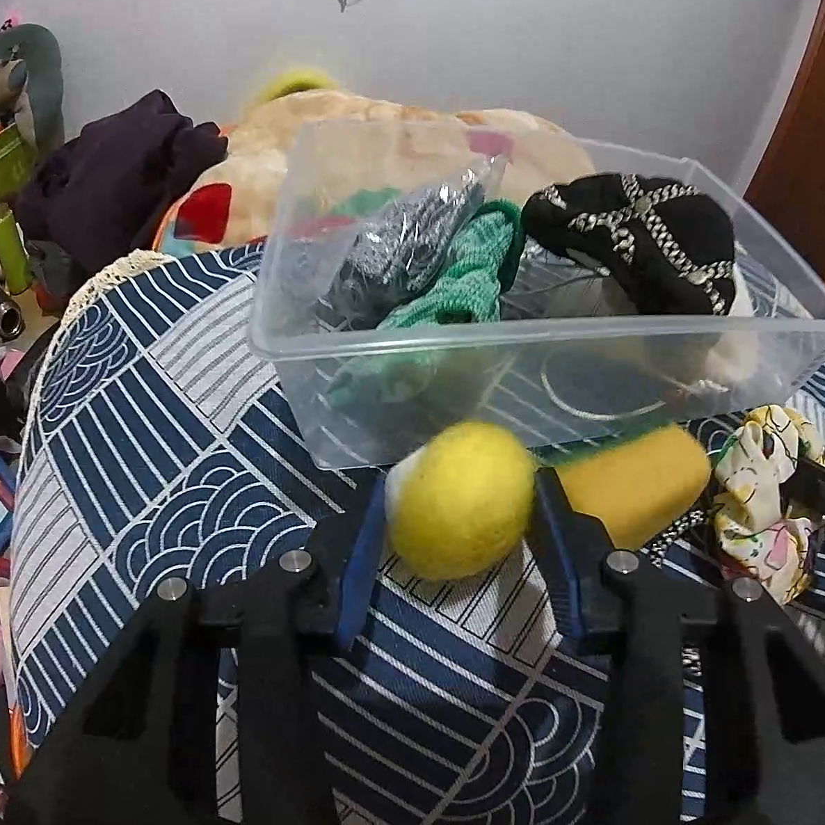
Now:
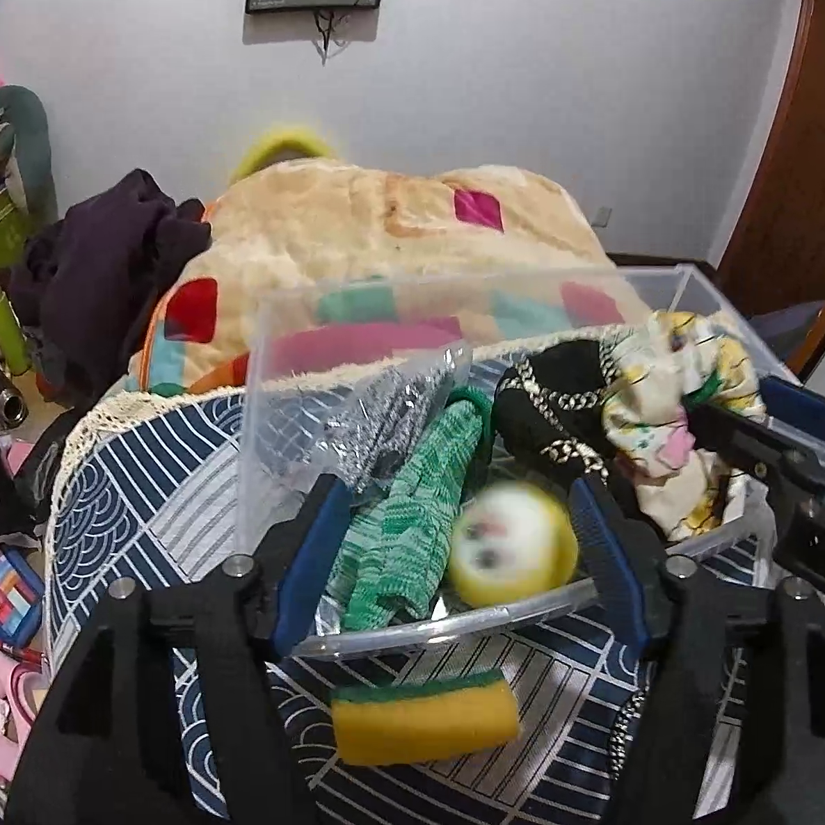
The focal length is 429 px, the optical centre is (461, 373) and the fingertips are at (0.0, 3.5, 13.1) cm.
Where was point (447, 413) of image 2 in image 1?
[480, 220]
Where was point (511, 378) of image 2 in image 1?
[539, 196]
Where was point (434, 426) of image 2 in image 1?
[467, 228]
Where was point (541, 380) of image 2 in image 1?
[568, 202]
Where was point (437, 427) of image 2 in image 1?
[470, 229]
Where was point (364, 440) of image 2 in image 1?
[394, 235]
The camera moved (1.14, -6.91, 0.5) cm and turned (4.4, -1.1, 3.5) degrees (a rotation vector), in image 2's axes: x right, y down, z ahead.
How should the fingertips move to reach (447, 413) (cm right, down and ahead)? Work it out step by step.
Match in image 1: (480, 220)
Lens distortion: small
Corrected for the turn = (480, 220) rotated by (-4.4, 1.1, -3.5) degrees = (480, 255)
Shift in y = 255 − 413 = -158 px
Pixels from centre = 255 − 373 = -118 px
Depth = (focal length × move down − pixels from centre × move ahead) / shift = (429 × (-6.91) − (-118) × 0.5) / (-158) = (-2964.39 − (-59)) / (-158) = -2905.39 / (-158) = 18.4 cm
Right of the camera = (x − centre x) × depth / focal length = (447 − 461) × 18.4 / 429 = -0.6 cm
Down from the camera = (y − centre y) × depth / focal length = (413 − 373) × 18.4 / 429 = 1.7 cm
From the fingertips = (right, down, depth) − fingertips = (-0.6, 1.7, 18.4) − (0.0, 3.5, 13.1) = (-0.6, -1.8, 5.3) cm
If I closed now, would that point be between the fingertips? no
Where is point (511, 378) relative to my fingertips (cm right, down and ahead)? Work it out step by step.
Match in image 1: (539, 196)
Lens distortion: too large to triangulate
Depth ≈ 18.1 cm
Right of the camera = (x − centre x) × depth / focal length = (511 − 461) × 18.1 / 429 = 2.1 cm
Down from the camera = (y − centre y) × depth / focal length = (378 − 373) × 18.1 / 429 = 0.2 cm
From the fingertips = (right, down, depth) − fingertips = (2.1, 0.2, 18.1) − (0.0, 3.5, 13.1) = (2.1, -3.3, 5.0) cm
If I closed now, would that point be between the fingertips? no
